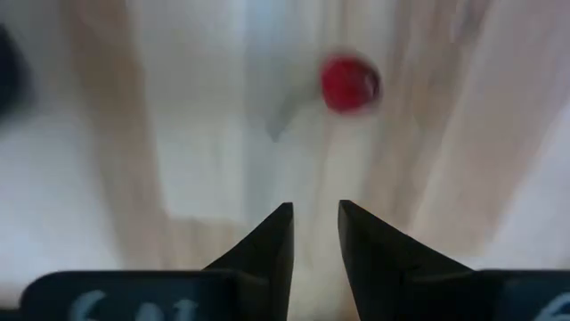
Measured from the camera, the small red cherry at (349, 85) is one hundred twenty millimetres away.
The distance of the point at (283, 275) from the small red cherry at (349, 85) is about eighty-two millimetres.
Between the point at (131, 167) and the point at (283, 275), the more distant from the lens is the point at (131, 167).
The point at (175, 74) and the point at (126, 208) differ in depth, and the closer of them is the point at (175, 74).
